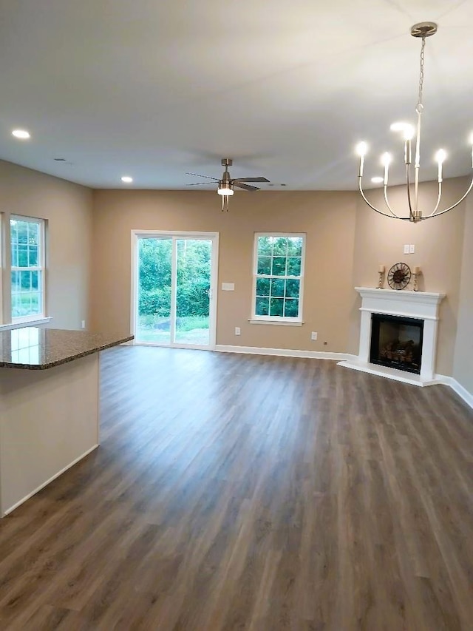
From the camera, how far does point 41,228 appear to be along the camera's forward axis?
6883 millimetres

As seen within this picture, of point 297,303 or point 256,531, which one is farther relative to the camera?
point 297,303

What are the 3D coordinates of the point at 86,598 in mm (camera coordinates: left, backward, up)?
(664, -2039, -1256)

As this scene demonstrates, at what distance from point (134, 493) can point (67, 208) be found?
18.4 feet

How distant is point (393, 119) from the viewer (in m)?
3.73

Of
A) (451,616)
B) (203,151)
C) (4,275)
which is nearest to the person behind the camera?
(451,616)

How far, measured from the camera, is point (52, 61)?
114 inches

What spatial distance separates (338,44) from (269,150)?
2374 millimetres

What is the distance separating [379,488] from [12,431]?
2.43 m

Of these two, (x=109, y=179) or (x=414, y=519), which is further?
(x=109, y=179)

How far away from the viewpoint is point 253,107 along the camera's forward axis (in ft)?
11.7

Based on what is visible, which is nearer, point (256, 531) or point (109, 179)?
point (256, 531)

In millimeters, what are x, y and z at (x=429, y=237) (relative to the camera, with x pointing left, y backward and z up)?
(-2675, -6387, 1078)

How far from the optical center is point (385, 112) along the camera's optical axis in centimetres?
359

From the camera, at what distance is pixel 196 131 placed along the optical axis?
4.29 metres

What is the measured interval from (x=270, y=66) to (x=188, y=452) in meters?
2.82

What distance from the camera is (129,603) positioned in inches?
79.7

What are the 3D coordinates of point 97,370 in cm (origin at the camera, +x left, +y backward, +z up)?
(112, -371, -44)

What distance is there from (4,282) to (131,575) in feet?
16.1

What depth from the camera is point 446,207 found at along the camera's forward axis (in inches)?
239

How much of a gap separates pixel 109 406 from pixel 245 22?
3685 mm

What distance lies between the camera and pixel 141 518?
2705 mm

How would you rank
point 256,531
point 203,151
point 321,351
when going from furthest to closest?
point 321,351
point 203,151
point 256,531
